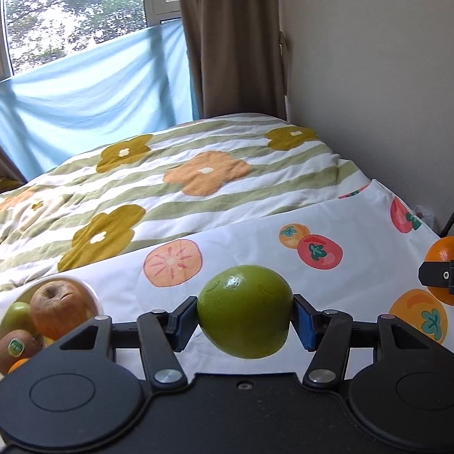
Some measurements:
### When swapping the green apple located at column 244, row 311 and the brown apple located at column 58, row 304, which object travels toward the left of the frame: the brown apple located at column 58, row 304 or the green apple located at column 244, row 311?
the green apple

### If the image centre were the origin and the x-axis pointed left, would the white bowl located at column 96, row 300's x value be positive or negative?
positive

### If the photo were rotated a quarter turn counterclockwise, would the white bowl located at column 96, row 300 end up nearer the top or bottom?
bottom

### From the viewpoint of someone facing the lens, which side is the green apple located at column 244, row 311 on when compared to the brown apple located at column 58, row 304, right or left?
left

